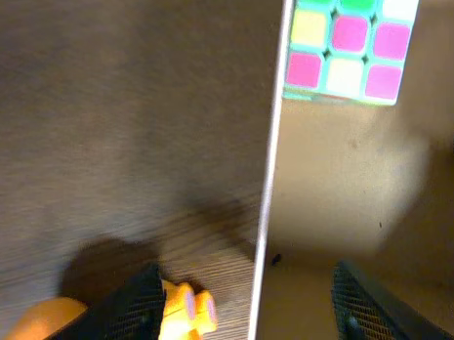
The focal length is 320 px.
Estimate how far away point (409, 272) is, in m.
0.22
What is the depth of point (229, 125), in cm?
21.8
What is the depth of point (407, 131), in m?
0.21
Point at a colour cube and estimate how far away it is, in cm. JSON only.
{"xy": [352, 22], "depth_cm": 15.2}
